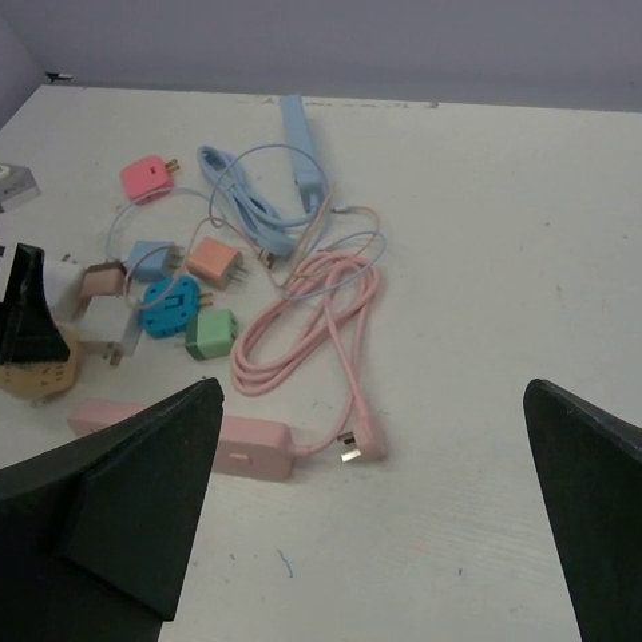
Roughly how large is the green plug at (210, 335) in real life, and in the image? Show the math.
Physical size: about 4.8 cm
Edges: (186, 335), (237, 335)
Size in the image = 237 - 186 = 51 px
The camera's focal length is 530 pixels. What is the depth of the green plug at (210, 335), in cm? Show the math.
Depth = focal length * physical size / size in the image = 530 * 4.8 / 51 = 49.9 cm
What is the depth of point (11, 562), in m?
0.065
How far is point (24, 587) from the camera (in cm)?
6.8
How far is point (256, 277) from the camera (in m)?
0.564
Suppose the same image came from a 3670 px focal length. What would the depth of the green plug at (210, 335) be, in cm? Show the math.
Depth = focal length * physical size / size in the image = 3670 * 4.8 / 51 = 345.4 cm
